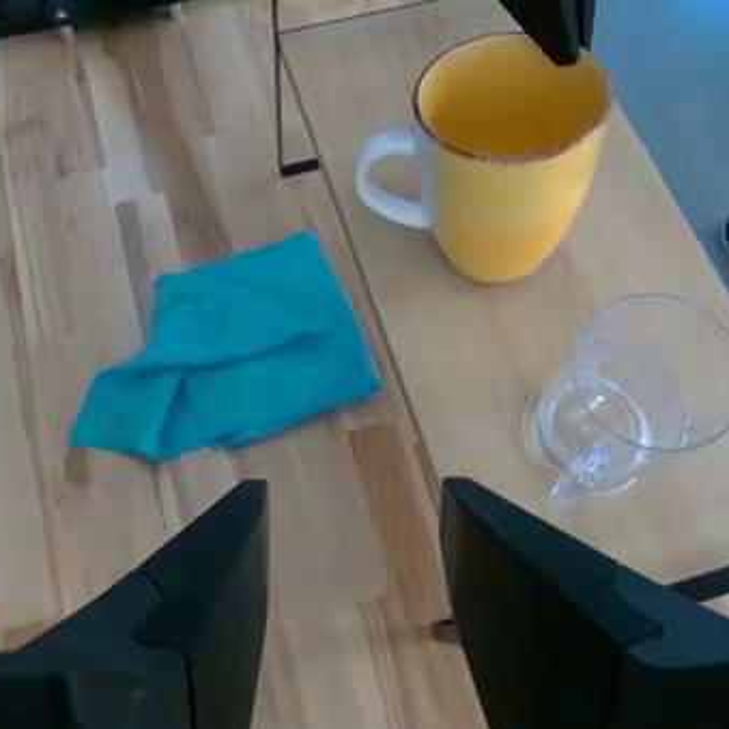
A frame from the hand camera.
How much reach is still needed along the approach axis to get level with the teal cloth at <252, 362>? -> The teal cloth at <252, 362> is 15.9 in ahead.
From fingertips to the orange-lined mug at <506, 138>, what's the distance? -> About 12.4 in from the orange-lined mug at <506, 138>.
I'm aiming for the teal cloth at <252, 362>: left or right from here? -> My answer: left.
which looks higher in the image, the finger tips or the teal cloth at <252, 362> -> In the image, the teal cloth at <252, 362> appears higher than the finger tips.
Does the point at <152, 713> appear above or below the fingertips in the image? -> In the image, the point at <152, 713> is below the fingertips.
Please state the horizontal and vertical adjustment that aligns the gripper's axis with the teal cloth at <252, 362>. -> It's 1.8 in to the left and 4.4 in down in the gripper's frame.
